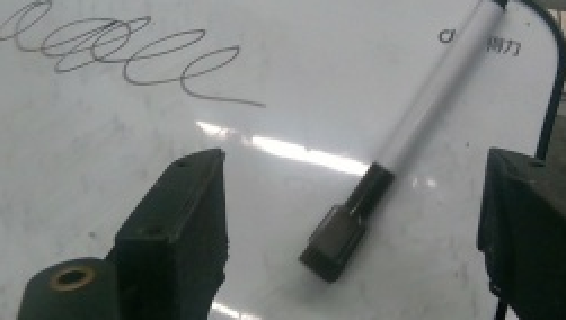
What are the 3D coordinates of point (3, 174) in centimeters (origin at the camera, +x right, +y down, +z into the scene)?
(-13.5, 0.7, 24.4)

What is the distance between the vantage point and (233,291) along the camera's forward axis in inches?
7.64

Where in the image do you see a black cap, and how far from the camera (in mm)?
(339, 240), 180 mm

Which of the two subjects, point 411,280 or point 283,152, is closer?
point 411,280

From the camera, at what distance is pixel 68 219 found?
22.7 cm

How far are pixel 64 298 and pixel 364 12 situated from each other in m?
0.16

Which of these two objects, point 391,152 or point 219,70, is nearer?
point 391,152

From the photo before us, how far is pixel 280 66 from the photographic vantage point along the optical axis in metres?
0.20

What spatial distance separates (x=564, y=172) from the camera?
4.377 feet

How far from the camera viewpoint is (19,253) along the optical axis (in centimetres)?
23.3

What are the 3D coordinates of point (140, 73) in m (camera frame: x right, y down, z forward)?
(-0.064, -0.040, 0.227)

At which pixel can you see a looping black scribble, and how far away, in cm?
[113,57], 23.4 cm

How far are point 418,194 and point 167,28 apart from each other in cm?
13.5

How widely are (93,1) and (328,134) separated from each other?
0.14 metres

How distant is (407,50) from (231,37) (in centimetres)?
7.6

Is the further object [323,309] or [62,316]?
[323,309]

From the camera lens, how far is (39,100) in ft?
0.80

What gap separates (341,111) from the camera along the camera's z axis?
192 millimetres

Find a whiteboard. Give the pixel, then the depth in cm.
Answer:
[3, 183], 24.4 cm

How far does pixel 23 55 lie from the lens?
0.829ft
